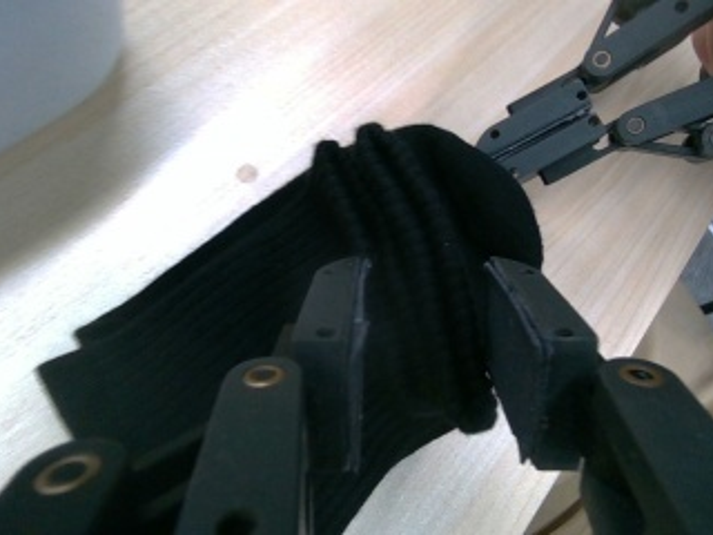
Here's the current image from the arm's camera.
[request] please estimate depth for the surface at column 388, row 277
[a] 2.6 centimetres [b] 4.3 centimetres [c] 12.0 centimetres [d] 7.2 centimetres
[reply] c
[request] Compare the surface at column 602, row 179 with the surface at column 406, row 391: which one is closer to the camera?
[a] the surface at column 406, row 391 [b] the surface at column 602, row 179
[reply] a
[request] Ranking the surface at column 306, row 63 and the surface at column 255, row 380 by distance from the camera, which comes out farther?
[a] the surface at column 306, row 63 [b] the surface at column 255, row 380
[reply] a
[request] Ranking the surface at column 192, row 328 and the surface at column 333, row 420 by distance from the camera, which comes out farther?
[a] the surface at column 192, row 328 [b] the surface at column 333, row 420
[reply] a
